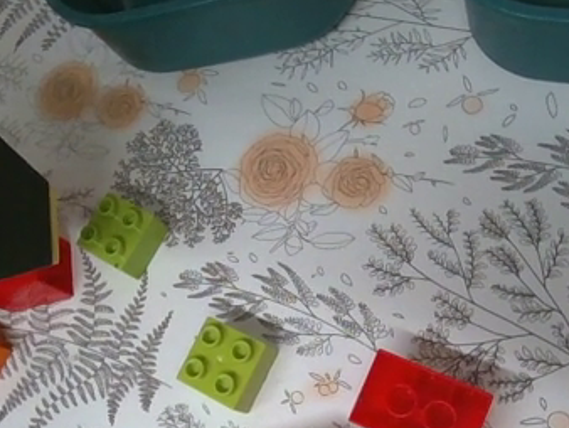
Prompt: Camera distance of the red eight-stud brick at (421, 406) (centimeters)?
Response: Approx. 25.1 cm

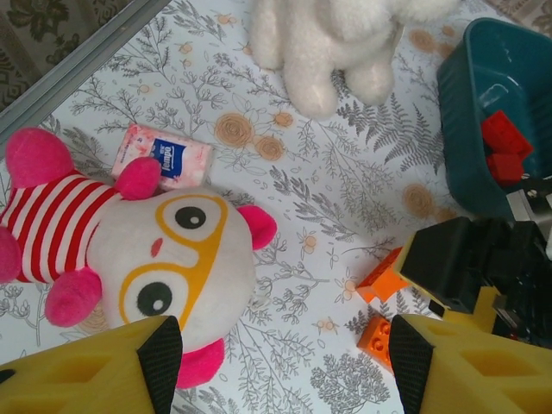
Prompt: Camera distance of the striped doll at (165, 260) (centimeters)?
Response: Approx. 21.1 cm

